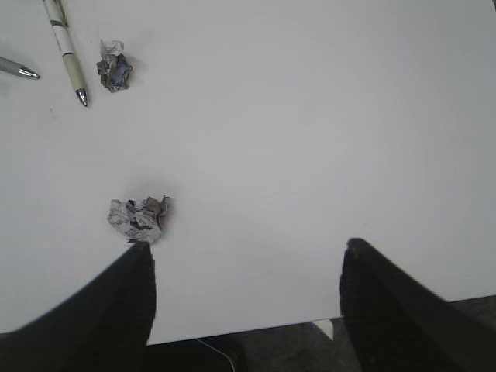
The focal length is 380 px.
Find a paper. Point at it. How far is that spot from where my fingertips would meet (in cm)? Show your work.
Where the fingertips would meet: pixel (246, 250), depth: about 12.1 cm
Paper: pixel (140, 221), depth: about 31.4 cm
Ahead = object depth - fingertip depth = 31.4 - 12.1 = 19.3 cm
Right of the fingertips: about -8.8 cm
Down from the fingertips: about 1.6 cm
Straight-line distance = sqrt(ahead^2 + right^2 + down^2) = sqrt(19.3^2 + (-8.8)^2 + 1.6^2) = 21.3 cm
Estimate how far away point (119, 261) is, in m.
0.102
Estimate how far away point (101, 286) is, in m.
0.090
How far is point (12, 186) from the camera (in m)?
0.345
